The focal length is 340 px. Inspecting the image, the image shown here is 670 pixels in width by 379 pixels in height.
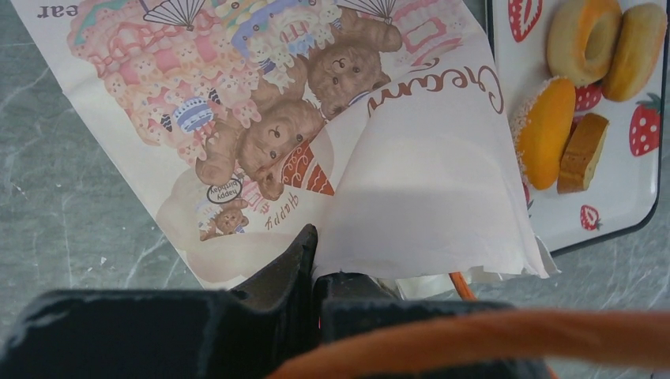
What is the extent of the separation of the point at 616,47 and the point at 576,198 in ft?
0.590

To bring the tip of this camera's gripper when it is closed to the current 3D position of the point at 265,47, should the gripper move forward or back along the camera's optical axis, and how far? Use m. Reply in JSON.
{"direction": "forward", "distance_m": 0.108}

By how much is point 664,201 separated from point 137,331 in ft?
2.228

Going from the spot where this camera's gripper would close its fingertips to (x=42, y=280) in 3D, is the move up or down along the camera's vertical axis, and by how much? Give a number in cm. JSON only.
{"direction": "down", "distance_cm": 5.8}

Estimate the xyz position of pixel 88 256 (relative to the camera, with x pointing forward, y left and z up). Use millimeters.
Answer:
(292, 213, -56)

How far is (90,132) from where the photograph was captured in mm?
277

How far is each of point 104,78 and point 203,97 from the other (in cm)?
7.7

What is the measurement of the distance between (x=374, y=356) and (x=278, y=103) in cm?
23.5

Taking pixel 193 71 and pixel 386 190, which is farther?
pixel 193 71

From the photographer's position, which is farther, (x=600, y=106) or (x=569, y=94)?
(x=600, y=106)

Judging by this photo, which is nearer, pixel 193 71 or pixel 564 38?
pixel 193 71

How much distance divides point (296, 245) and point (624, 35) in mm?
434

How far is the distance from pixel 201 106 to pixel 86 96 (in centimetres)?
9.3

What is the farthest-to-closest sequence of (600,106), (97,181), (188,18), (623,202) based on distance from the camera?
(623,202), (600,106), (97,181), (188,18)

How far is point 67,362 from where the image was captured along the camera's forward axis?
1.19 inches

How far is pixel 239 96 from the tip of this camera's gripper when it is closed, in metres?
0.151

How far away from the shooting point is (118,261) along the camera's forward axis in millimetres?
300

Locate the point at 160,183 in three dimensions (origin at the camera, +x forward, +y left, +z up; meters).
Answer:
(0.251, 0.128, 0.006)

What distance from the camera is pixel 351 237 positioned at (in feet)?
0.403

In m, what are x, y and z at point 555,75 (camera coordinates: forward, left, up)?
(0.373, -0.244, 0.129)

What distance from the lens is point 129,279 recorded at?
1.000 ft

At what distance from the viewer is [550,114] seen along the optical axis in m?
0.339

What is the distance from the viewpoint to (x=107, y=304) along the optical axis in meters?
0.034

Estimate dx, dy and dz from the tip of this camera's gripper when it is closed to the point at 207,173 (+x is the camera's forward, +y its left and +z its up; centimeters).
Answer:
(9.3, 8.4, 3.1)

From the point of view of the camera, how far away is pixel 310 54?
0.252 meters

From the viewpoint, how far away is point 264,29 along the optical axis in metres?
0.259

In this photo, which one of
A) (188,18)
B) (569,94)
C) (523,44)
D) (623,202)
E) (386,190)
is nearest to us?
(386,190)
